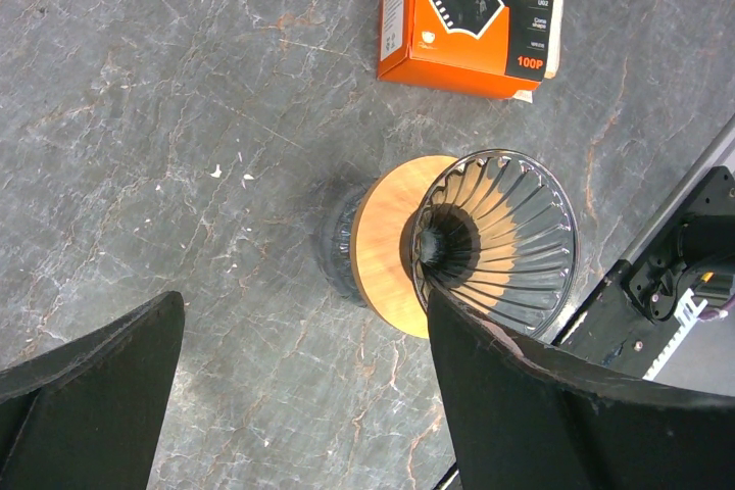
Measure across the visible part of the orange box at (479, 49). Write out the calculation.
Actual size: about 15.3 cm
Endpoints: (380, 49), (558, 49)
Size in pixels = 558 - 380 = 178 px
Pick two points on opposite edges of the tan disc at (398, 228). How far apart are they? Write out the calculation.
Actual size: about 10.2 cm
Endpoints: (384, 320), (409, 161)
Size in pixels = sqrt((409 - 384)^2 + (320 - 161)^2) = 161 px
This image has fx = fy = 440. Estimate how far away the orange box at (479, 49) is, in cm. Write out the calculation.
Depth = focal length * actual size / size in pixels = 440 * 15.3 / 178 = 37.8 cm
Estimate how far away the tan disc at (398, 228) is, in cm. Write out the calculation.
Depth = focal length * actual size / size in pixels = 440 * 10.2 / 161 = 27.9 cm
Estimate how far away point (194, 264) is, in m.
0.35
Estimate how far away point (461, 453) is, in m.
0.12
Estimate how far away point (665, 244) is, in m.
0.48
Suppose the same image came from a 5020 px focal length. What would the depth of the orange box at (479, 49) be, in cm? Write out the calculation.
Depth = focal length * actual size / size in pixels = 5020 * 15.3 / 178 = 431.5 cm
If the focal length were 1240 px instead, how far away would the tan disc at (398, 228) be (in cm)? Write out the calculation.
Depth = focal length * actual size / size in pixels = 1240 * 10.2 / 161 = 78.6 cm
